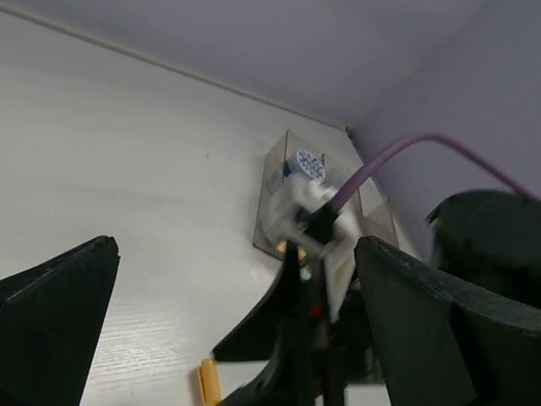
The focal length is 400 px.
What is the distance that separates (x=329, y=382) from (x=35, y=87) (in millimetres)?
464

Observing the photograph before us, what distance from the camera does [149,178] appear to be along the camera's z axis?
497 mm

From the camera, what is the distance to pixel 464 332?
0.077 metres

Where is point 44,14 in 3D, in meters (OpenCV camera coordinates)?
(-0.329, -0.274, 0.565)

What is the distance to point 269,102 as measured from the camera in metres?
0.834

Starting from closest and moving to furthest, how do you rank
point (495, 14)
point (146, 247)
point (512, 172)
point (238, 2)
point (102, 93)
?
point (146, 247) < point (102, 93) < point (238, 2) < point (512, 172) < point (495, 14)

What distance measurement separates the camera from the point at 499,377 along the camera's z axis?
6.7 centimetres

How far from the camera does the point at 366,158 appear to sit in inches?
38.65

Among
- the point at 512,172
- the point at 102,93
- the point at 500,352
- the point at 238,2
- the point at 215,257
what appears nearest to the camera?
the point at 500,352

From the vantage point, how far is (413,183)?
89.3cm

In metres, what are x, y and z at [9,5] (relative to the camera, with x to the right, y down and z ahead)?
(-0.359, -0.272, 0.531)

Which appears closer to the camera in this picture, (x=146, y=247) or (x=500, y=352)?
(x=500, y=352)

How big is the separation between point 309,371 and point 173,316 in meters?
0.230

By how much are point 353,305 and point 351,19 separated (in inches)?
25.63

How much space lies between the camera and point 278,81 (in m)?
0.820

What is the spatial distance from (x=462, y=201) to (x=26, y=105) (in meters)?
0.457

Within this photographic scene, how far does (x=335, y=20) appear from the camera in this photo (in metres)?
0.743

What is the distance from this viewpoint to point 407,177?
90.5 cm

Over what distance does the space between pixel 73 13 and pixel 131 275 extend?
0.423 metres

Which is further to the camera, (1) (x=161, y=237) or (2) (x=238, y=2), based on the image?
(2) (x=238, y=2)

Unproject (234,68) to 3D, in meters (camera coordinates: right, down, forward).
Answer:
(-0.069, -0.254, 0.756)

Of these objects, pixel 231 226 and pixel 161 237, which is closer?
pixel 161 237

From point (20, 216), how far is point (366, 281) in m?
0.349
